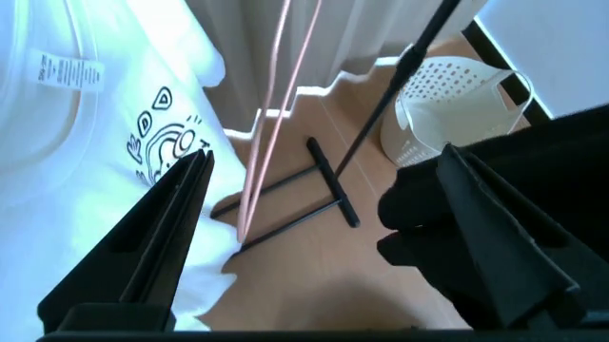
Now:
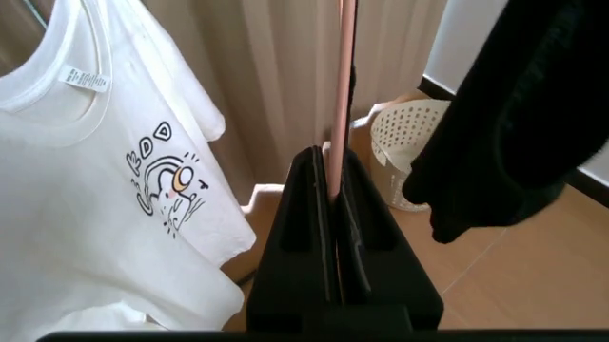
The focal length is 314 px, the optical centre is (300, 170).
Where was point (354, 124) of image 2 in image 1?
[378, 62]
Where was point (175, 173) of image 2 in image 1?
[176, 140]
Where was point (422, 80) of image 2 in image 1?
[471, 23]
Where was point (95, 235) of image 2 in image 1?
[81, 254]
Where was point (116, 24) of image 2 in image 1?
out of view
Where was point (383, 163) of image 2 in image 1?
[402, 127]
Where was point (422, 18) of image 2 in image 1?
out of view
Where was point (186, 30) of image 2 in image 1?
out of view
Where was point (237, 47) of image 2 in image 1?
out of view
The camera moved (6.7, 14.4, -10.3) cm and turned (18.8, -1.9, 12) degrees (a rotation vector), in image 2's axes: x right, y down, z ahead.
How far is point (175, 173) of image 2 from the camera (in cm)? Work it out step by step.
Match in image 1: (176, 140)
Lens distortion: small
Without the rotation = (176, 140) rotated by (-18.8, 1.9, -12) degrees = (191, 270)
Shift in y = 270 - 173 = 97 px
Pixels from centre = 270 - 170 = 100 px
Depth = (focal length * move down - pixels from centre * move ahead) / shift = (314 * 14.4 - 100 * (-10.3)) / 97 = (4521.6 - (-1030)) / 97 = 5551.6 / 97 = 57.2 cm
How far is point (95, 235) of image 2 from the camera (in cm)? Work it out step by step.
Match in image 1: (81, 254)
Lens distortion: small
Without the rotation = (81, 254) rotated by (-18.8, 1.9, -12) degrees = (94, 430)
Shift in y = 430 - 235 = 195 px
Pixels from centre = 430 - 170 = 260 px
Depth = (focal length * move down - pixels from centre * move ahead) / shift = (314 * 14.4 - 260 * (-10.3)) / 195 = (4521.6 - (-2678)) / 195 = 7199.6 / 195 = 36.9 cm
